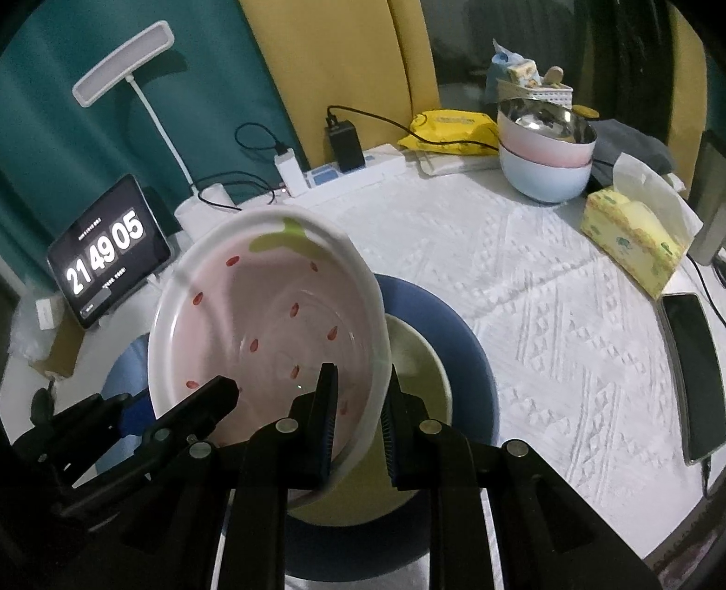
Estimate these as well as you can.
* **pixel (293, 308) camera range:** 148 millimetres
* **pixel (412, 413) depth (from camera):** 86 millimetres
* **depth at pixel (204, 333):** 135 millimetres
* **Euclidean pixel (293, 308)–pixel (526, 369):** 171 millimetres
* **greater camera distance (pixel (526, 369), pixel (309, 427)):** pixel (526, 369)
